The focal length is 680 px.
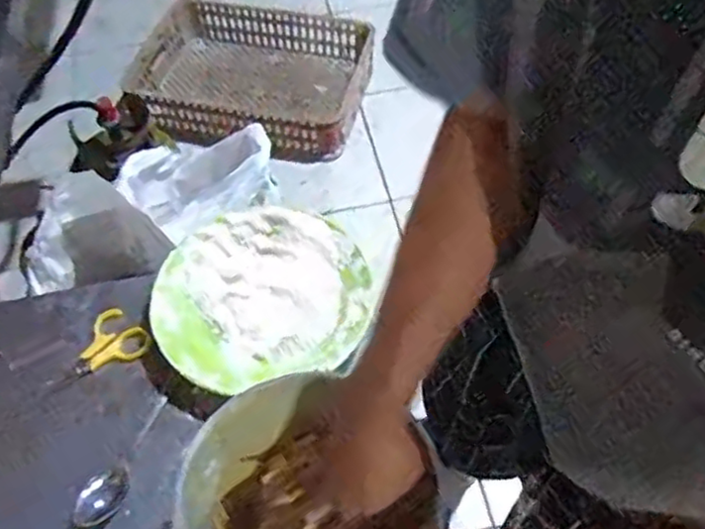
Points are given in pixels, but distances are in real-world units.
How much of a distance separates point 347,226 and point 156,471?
3.617 feet

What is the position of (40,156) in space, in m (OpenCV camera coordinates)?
(-0.808, -0.280, 1.743)

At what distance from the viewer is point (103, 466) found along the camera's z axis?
0.610m

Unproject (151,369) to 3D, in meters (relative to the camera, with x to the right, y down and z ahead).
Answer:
(-0.201, 0.105, 0.678)

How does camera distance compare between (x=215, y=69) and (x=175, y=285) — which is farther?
(x=215, y=69)

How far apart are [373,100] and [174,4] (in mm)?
792

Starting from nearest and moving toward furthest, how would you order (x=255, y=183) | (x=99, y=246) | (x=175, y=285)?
(x=175, y=285) < (x=99, y=246) < (x=255, y=183)

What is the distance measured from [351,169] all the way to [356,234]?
0.639ft

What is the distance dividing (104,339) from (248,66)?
1384 millimetres

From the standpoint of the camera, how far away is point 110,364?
678 mm

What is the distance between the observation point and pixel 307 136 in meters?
1.786

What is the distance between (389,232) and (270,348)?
103.1 cm

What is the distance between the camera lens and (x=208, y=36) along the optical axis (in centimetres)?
195.1

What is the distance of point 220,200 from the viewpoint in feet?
3.741

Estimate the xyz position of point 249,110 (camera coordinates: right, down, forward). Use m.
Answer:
(-0.280, -0.417, 1.835)

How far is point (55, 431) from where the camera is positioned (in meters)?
0.627

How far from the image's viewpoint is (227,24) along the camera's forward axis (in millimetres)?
1948

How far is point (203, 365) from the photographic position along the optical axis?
650mm

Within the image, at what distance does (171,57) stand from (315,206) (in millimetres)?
650

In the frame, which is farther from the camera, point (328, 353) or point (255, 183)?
point (255, 183)

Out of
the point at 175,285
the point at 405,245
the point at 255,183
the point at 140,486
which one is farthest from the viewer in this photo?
the point at 255,183

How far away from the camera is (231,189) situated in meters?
1.142

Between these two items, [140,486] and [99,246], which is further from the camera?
[99,246]
